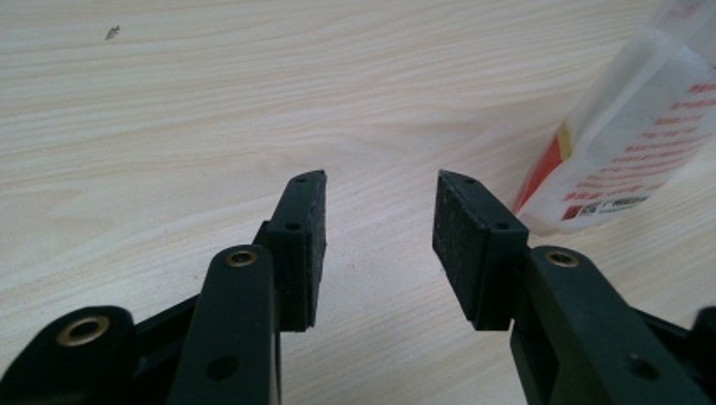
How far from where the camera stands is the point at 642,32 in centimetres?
10.2

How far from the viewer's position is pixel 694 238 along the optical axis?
19.0cm

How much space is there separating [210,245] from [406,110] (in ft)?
0.44

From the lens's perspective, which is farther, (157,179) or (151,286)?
(157,179)

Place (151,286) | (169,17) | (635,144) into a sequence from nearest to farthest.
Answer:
(635,144)
(151,286)
(169,17)

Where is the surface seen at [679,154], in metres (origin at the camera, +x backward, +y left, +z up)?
(-0.133, -0.118, 0.018)

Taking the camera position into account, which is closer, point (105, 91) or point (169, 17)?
point (105, 91)

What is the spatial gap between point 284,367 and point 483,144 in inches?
6.18

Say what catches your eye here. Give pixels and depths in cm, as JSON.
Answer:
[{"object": "pouch", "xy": [634, 144], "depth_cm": 11.9}]

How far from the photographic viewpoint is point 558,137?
139 millimetres

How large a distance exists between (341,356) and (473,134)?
0.15 m

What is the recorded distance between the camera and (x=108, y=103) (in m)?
0.19

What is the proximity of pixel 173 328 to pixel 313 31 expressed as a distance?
0.23m

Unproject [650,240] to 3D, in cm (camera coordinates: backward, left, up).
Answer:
(-18.5, -15.0, -1.9)

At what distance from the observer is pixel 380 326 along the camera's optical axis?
14.3 cm

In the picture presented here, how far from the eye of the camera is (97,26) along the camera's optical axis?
0.23m

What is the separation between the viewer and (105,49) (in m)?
0.21

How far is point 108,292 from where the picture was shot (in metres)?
0.14
